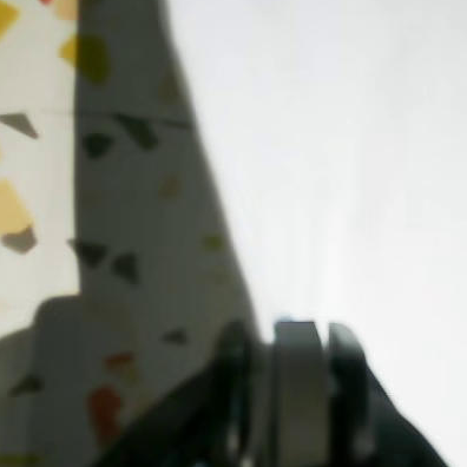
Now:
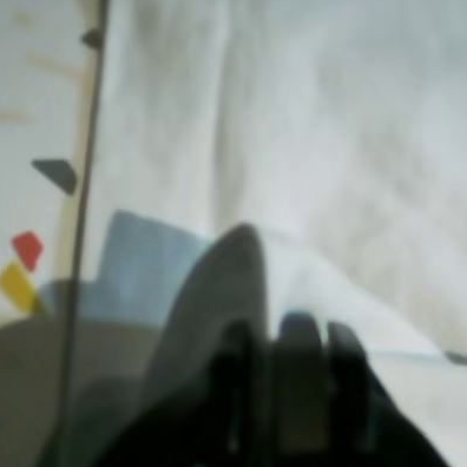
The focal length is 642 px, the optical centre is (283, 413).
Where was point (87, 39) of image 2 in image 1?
out of view
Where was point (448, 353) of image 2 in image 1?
out of view
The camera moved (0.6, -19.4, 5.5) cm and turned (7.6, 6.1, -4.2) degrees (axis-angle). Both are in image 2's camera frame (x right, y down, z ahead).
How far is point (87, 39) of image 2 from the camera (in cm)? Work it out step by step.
Same point in image 1: out of view, so can't triangulate
Depth by eye: about 15.3 cm
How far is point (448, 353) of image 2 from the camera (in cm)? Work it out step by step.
Same point in image 1: out of view, so can't triangulate
Depth by eye: about 18.5 cm
